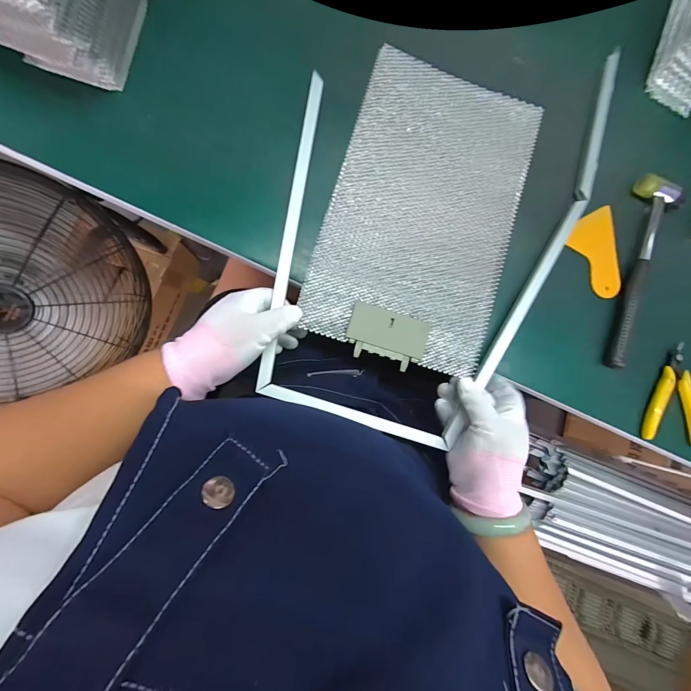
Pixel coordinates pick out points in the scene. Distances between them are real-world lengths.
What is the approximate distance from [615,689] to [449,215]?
97.8cm

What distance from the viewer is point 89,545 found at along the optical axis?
0.12 m

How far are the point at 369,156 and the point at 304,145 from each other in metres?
0.07

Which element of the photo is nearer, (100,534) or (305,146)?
(100,534)

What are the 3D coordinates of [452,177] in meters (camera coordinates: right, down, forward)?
(0.122, -0.192, 0.366)

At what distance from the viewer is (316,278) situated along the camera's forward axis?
1.111ft

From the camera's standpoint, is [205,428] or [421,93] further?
[421,93]

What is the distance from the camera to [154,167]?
13.56 inches

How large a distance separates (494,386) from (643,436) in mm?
197

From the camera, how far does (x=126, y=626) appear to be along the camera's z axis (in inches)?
4.15

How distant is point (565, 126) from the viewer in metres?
0.41

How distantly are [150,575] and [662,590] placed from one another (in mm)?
772

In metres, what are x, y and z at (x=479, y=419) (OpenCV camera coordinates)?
(0.127, 0.070, 0.305)

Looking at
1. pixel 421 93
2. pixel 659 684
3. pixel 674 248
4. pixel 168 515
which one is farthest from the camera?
pixel 659 684

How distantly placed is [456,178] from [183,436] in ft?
1.23

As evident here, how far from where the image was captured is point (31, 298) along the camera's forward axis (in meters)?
0.54

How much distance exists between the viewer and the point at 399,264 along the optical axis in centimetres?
35.1

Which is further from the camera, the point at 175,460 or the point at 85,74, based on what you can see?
the point at 85,74

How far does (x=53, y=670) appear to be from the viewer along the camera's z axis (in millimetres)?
94

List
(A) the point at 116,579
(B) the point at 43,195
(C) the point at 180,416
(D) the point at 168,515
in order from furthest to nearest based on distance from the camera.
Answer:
(B) the point at 43,195, (C) the point at 180,416, (D) the point at 168,515, (A) the point at 116,579

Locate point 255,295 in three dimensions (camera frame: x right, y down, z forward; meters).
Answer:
(-0.089, -0.050, 0.315)

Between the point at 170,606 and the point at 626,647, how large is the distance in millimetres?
986

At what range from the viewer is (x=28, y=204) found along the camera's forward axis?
0.54 m
